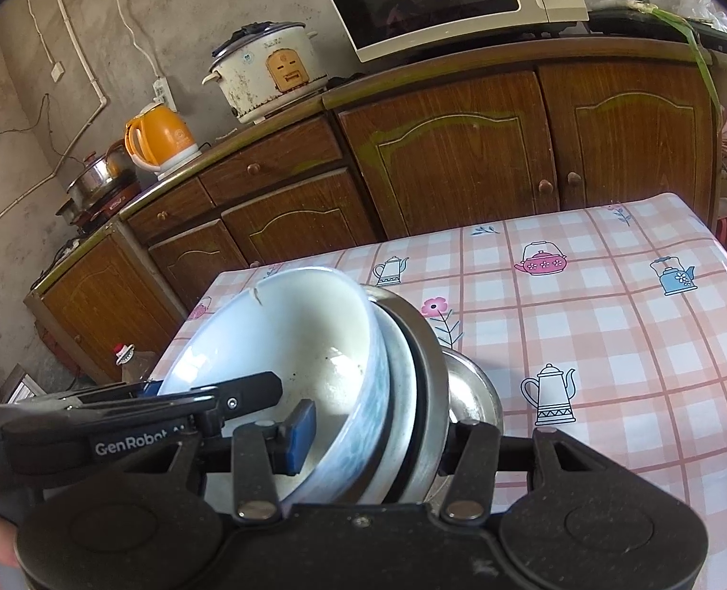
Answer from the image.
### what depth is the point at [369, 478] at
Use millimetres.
approximately 88 mm

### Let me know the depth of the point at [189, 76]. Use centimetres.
approximately 95.9 cm

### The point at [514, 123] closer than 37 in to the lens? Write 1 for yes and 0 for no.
1

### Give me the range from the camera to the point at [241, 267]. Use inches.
approximately 33.2 in

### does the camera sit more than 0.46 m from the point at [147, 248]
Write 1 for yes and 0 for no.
1

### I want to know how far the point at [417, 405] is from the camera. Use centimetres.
approximately 10.1 cm

